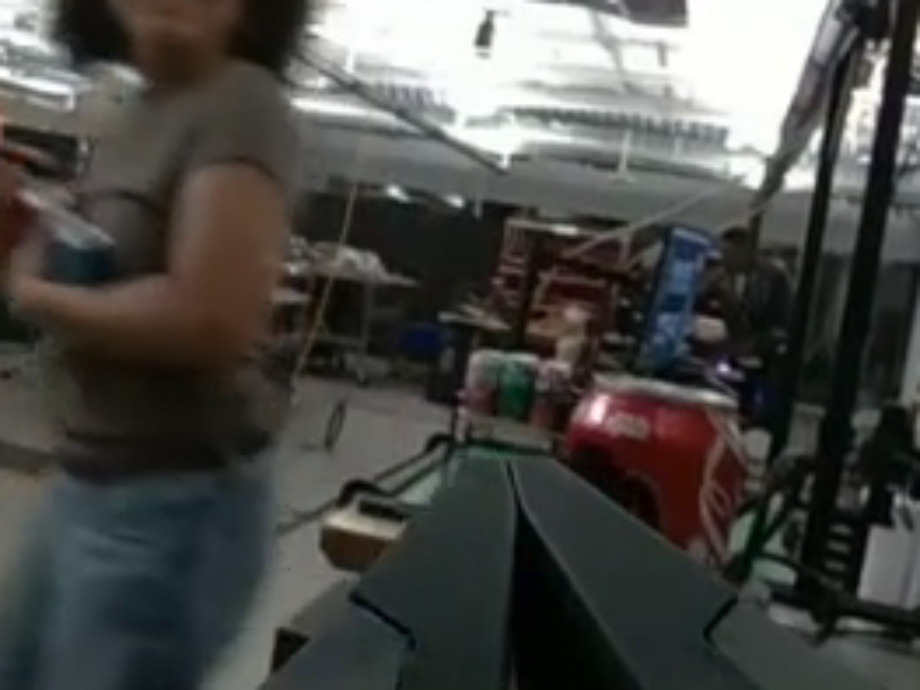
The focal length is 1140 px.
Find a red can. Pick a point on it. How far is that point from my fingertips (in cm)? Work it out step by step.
Where the fingertips would meet: at (514, 512), depth ≈ 11.0 cm
Red can: at (655, 432), depth ≈ 40.3 cm
Forward = object depth - fingertip depth = 40.3 - 11.0 = 29.3 cm
Right of the fingertips ≈ 7.7 cm
Down from the fingertips ≈ 2.3 cm
Total distance = √(forward² + right² + down²) = √(29.3² + 7.7² + 2.3²) = 30.4 cm
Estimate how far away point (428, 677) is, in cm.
6.4
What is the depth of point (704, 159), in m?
5.59
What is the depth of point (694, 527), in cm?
39.8
